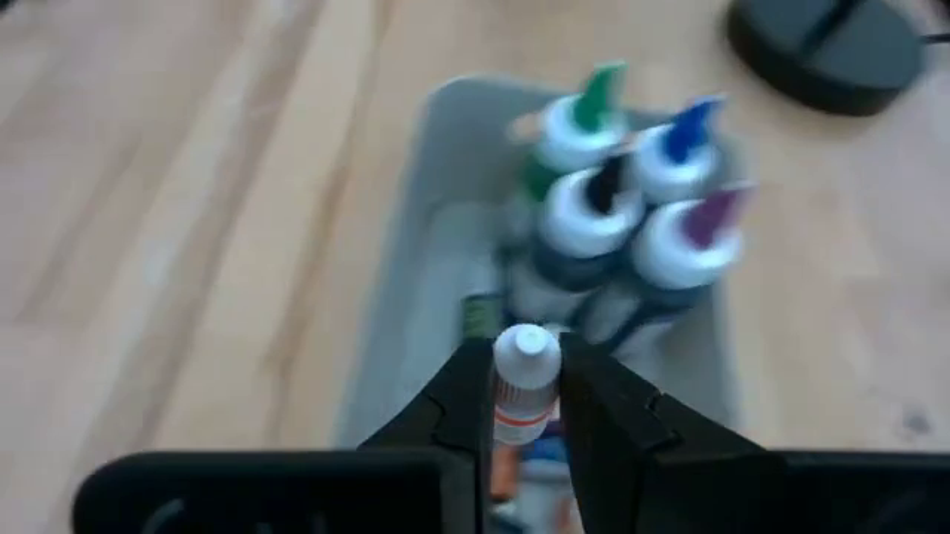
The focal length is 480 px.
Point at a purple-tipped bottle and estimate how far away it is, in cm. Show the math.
Location: (685, 251)
Opposite edges: (639, 235), (702, 293)
Span in the image = √((702 - 639)² + (293 - 235)²) = 86 px
Actual span ≈ 3.0 cm
Depth = focal length · actual span / span in the image = 480 · 3.0 / 86 = 16.7 cm
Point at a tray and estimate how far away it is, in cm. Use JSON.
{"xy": [466, 162], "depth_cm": 24.8}
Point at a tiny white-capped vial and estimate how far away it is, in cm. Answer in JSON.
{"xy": [526, 343], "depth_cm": 9.4}
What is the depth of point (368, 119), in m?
0.296
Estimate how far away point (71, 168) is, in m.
0.253
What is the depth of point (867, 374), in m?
0.254
